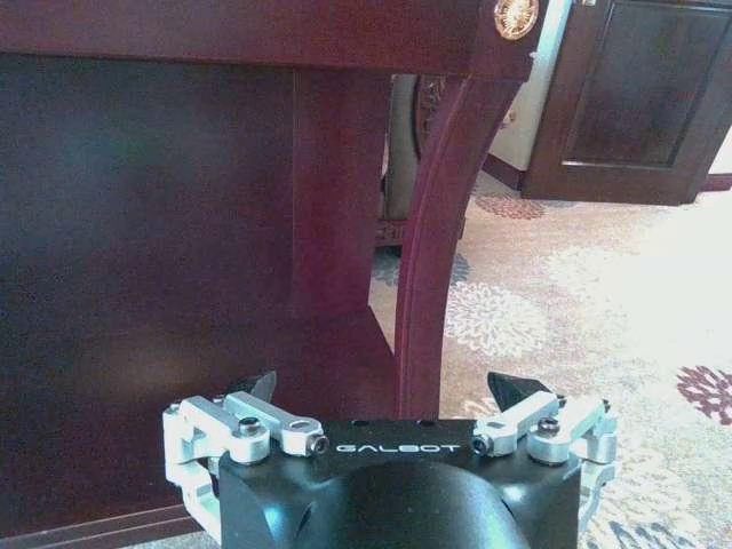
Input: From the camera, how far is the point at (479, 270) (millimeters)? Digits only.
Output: 1420
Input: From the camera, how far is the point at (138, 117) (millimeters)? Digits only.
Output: 713
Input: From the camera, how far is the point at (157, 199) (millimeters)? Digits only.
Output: 795
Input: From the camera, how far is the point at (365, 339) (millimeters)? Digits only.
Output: 971
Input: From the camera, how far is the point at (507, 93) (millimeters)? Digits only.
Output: 458
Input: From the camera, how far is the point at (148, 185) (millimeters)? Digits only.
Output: 779
